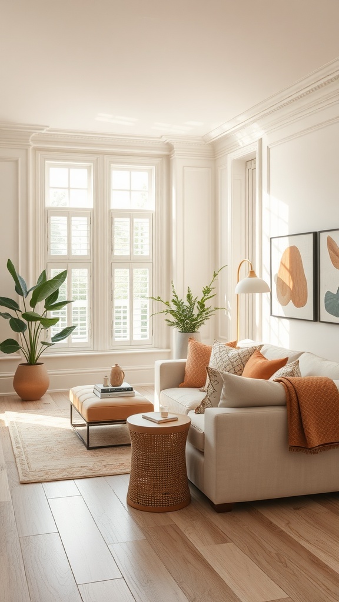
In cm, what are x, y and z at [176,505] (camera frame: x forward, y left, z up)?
(330, -4, -119)

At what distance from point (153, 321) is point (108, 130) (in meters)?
2.39

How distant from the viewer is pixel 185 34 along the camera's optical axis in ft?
12.7

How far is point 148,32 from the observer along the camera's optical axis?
3854 mm

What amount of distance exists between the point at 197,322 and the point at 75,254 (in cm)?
174

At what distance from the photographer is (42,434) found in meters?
4.91

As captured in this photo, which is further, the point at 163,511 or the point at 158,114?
the point at 158,114

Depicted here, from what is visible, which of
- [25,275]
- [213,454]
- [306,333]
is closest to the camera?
[213,454]

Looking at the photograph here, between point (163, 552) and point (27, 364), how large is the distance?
156 inches

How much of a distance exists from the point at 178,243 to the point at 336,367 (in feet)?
12.5

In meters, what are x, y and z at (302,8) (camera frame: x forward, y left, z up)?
(3.51, -0.82, 1.81)

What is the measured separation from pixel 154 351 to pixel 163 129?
2.70 metres

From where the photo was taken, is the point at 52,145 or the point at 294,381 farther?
the point at 52,145

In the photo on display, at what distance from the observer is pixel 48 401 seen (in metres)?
6.29

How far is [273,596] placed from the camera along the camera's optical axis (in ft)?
7.76

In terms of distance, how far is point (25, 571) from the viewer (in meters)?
2.59

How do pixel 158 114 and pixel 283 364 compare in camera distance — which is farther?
pixel 158 114

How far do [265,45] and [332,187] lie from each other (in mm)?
1270

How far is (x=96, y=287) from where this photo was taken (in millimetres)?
6992

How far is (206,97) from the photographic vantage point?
5.31m

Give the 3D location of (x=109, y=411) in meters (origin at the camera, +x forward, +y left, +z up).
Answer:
(4.44, 0.47, -0.87)

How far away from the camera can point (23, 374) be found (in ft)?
20.5

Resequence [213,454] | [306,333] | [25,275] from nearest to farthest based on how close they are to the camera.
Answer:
[213,454] < [306,333] < [25,275]
